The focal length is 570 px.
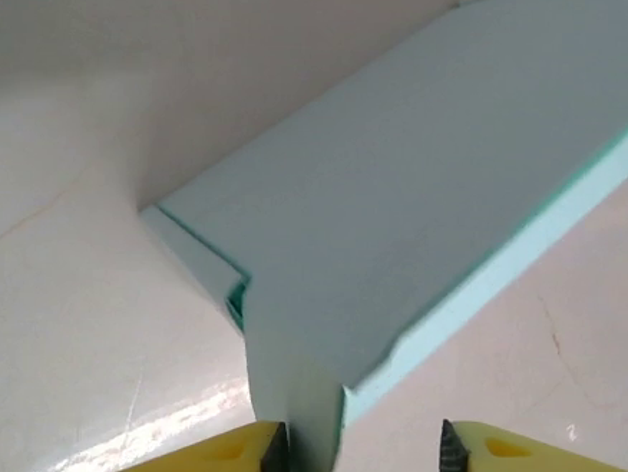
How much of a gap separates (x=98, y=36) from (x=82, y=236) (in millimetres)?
63

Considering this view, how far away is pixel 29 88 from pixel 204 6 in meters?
0.060

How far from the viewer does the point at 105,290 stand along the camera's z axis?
0.192 m

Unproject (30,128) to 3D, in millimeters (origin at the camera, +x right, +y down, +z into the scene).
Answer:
(-85, -33, 177)

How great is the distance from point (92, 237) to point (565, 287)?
222 mm

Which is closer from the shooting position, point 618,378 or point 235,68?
point 235,68

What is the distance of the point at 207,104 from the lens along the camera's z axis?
0.196 meters

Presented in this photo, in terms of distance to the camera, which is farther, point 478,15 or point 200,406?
point 200,406

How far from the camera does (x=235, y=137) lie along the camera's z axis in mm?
201

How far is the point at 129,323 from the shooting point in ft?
0.647

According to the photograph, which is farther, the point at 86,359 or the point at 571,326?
the point at 571,326

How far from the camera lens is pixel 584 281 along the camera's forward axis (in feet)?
0.932

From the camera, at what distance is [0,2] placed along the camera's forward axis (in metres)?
0.169

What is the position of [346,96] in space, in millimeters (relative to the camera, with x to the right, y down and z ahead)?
(11, -46, 188)

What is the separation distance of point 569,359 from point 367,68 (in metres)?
0.190

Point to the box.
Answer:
(469, 168)

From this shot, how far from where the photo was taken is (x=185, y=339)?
20.6 centimetres

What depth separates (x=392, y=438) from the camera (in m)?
0.250
